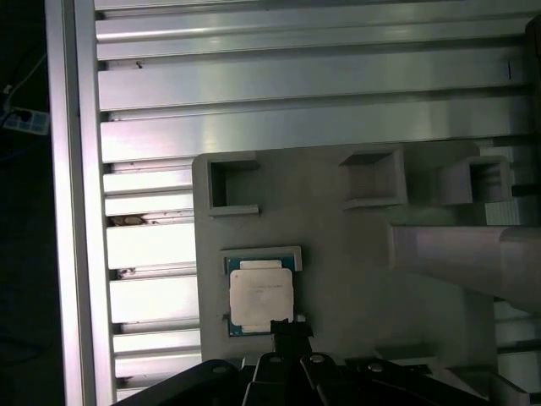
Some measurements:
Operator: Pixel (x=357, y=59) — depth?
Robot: 258 mm.
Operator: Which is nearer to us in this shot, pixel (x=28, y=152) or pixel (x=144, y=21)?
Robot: Pixel (x=144, y=21).
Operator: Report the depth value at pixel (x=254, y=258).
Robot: 232 mm.
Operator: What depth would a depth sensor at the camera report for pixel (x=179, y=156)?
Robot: 251 mm.
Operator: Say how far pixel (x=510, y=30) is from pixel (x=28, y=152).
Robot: 1230 mm.
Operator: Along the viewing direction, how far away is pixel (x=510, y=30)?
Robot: 262 mm.
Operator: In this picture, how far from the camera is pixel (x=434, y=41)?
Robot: 261 mm.
